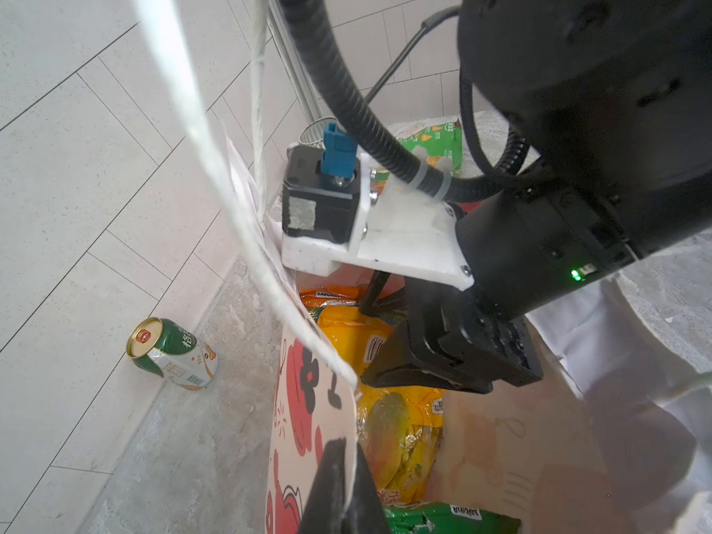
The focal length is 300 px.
**For this image, determine the depth of point x=146, y=216. Reply in plain English.**
Roughly 45.0 centimeters from the viewpoint.

**How far back from the lens is point x=15, y=300? Reply in plain English.**
Its depth is about 32.2 centimeters.

**Compute the depth of point x=48, y=475 in camera coordinates. Reply in plain English.**
Depth: 35.1 centimeters.

**Please tell me the depth of point x=348, y=479 as seen from the camera. Reply in plain English.**
Roughly 6.7 centimeters.

